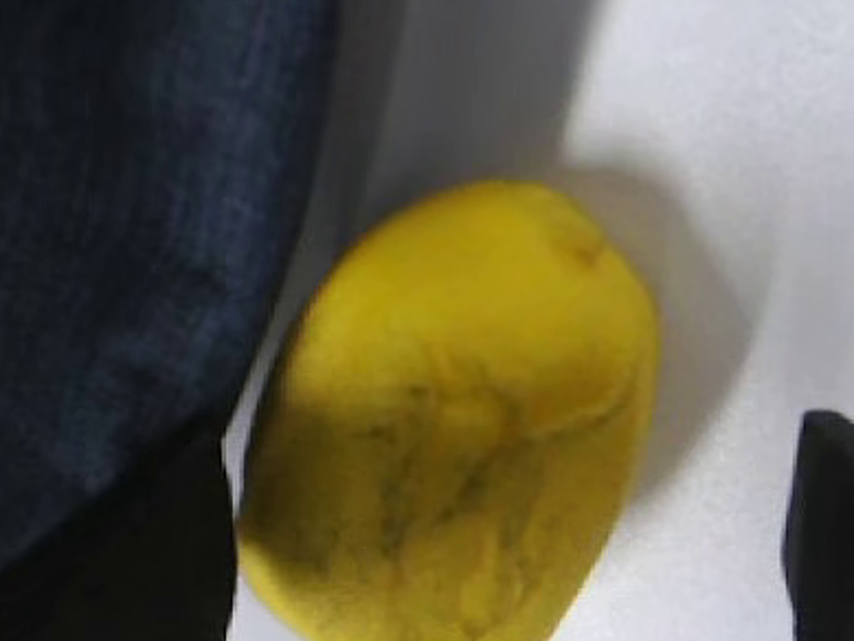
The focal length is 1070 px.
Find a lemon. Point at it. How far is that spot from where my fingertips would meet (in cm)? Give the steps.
Where the fingertips would meet: pixel (501, 489), depth: about 12.1 cm
Lemon: pixel (451, 429), depth: about 12.0 cm
Forward = object depth - fingertip depth = 12.0 - 12.1 = -0.1 cm
Right of the fingertips: about -0.6 cm
Down from the fingertips: about -0.7 cm
Straight-line distance = sqrt(forward^2 + right^2 + down^2) = sqrt((-0.1)^2 + (-0.6)^2 + (-0.7)^2) = 0.9 cm
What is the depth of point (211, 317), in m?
0.14
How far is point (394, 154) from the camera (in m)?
0.16
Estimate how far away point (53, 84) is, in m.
0.14
